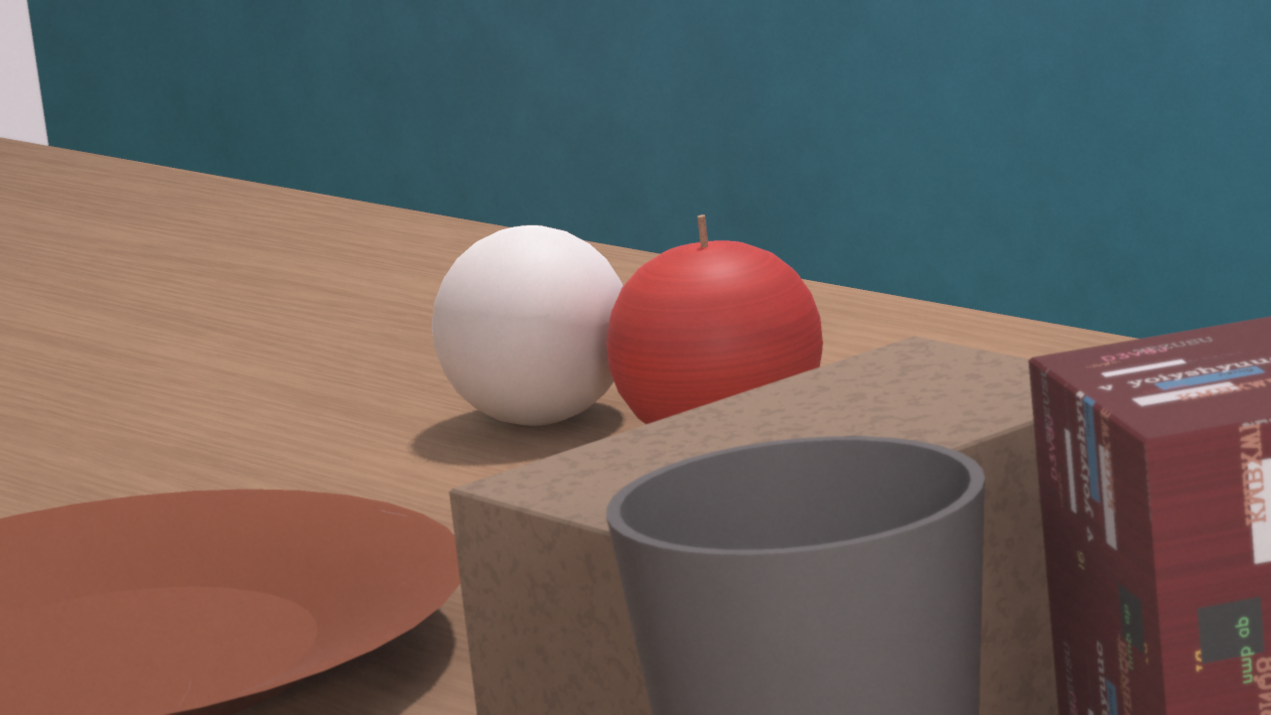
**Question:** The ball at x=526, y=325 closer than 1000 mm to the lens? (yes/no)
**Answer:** no

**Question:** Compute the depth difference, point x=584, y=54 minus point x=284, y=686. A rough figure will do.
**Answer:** by 969 mm

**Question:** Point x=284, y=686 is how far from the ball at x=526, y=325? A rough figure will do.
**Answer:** It's about 239 mm.

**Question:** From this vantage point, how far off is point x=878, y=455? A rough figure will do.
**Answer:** The camera is 928 mm from point x=878, y=455.

